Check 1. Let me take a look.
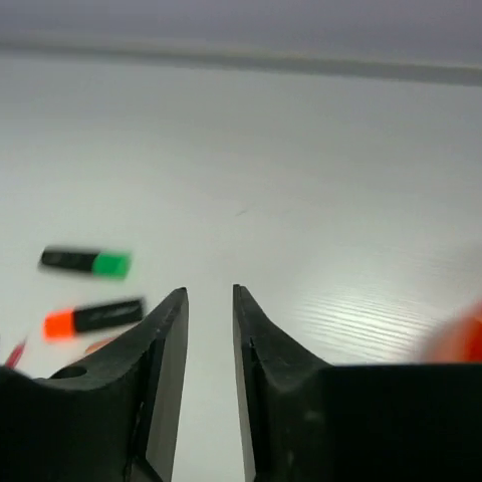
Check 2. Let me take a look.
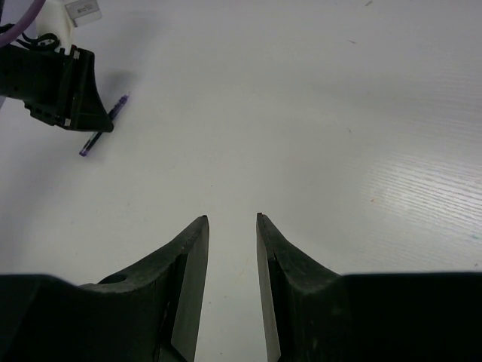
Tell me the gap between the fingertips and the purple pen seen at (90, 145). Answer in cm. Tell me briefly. From the fingertips, the distance to the purple pen seen at (90, 145) comes to 38 centimetres.
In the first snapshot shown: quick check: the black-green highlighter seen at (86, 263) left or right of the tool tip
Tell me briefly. The black-green highlighter seen at (86, 263) is positioned to the gripper's left.
